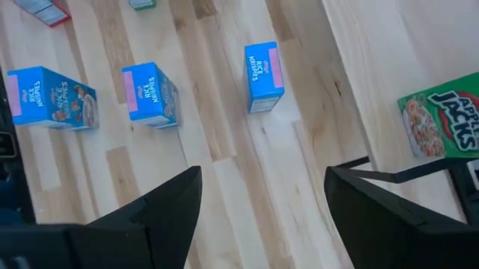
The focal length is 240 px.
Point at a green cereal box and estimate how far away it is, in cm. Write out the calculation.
Position in the image: (439, 113)
Opposite edges: (438, 86), (438, 156)
Size in pixels = 156 - 86 = 70 px
Physical size ≈ 7.3 cm
Depth = focal length · physical size / size in pixels = 240 · 7.3 / 70 = 25.0 cm
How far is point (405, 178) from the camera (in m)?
0.26
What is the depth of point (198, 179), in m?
0.10
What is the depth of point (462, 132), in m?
0.22
